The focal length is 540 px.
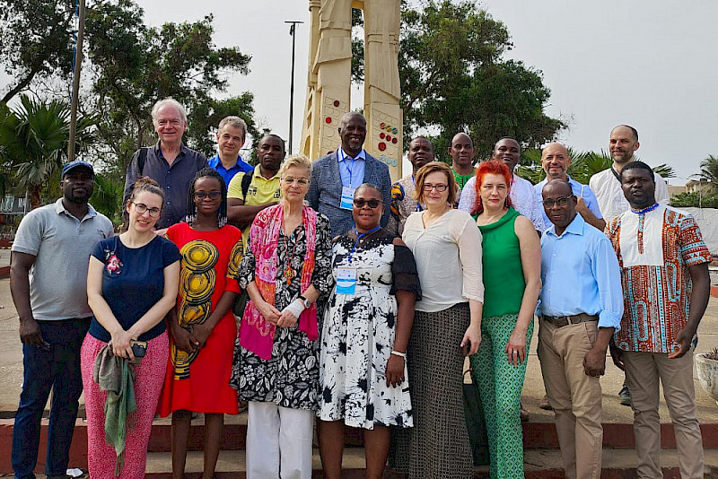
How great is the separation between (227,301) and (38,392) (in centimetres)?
116

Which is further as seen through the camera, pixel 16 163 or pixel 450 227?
pixel 16 163

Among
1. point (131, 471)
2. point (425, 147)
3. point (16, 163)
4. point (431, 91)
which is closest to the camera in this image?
point (131, 471)

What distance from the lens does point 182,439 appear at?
2.89 metres

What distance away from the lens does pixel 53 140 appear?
10648 millimetres

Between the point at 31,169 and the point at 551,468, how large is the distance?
10.6 meters

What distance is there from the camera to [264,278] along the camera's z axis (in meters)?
2.95

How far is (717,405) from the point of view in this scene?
442 cm

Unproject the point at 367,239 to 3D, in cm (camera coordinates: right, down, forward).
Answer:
(5, 0, 296)

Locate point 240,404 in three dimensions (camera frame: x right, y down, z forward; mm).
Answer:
(-824, 1156, 3797)

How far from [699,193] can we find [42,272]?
143ft

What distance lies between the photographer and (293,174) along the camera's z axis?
3.00 metres

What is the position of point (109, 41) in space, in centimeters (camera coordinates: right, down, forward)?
(-781, -618, 1698)

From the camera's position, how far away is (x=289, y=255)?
2975mm

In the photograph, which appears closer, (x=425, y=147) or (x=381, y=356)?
(x=381, y=356)

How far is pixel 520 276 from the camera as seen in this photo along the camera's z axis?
2994mm

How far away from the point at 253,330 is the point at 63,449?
1292 mm

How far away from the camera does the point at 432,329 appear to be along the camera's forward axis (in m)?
2.93

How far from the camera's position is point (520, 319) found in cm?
291

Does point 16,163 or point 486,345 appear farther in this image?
point 16,163

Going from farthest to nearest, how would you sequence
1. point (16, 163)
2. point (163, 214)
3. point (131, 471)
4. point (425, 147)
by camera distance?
1. point (16, 163)
2. point (425, 147)
3. point (163, 214)
4. point (131, 471)

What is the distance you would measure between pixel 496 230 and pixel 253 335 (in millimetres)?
1458

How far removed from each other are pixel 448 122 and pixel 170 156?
1583cm
